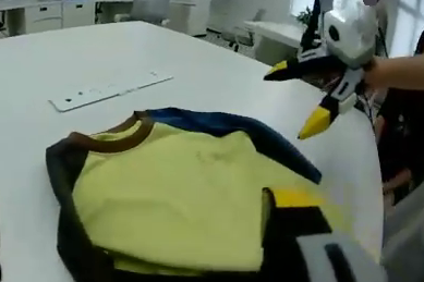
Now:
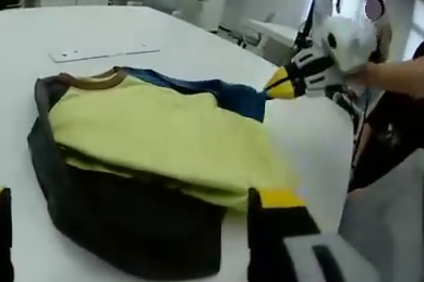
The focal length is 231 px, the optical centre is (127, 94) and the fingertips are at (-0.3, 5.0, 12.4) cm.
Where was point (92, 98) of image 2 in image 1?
[119, 164]
